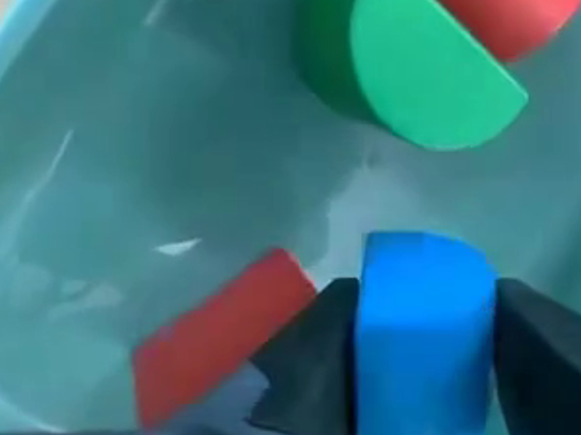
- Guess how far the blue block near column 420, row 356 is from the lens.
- 0.087 meters.
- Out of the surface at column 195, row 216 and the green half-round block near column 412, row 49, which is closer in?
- The green half-round block near column 412, row 49.
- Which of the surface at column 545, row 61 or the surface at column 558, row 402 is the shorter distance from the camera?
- The surface at column 558, row 402.
